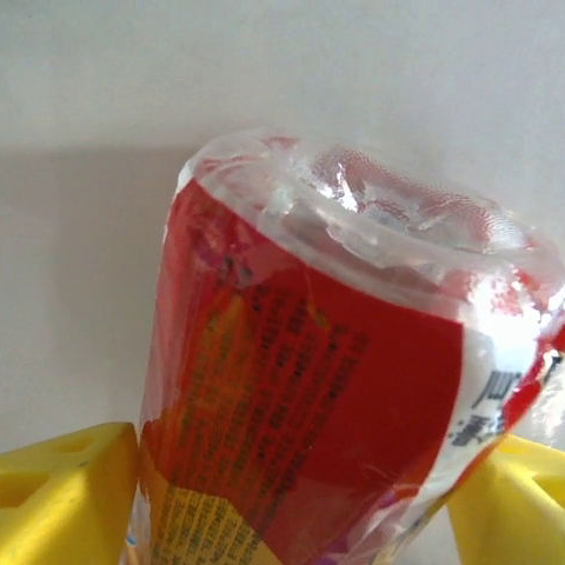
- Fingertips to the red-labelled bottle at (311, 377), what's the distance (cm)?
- approx. 4.3 cm
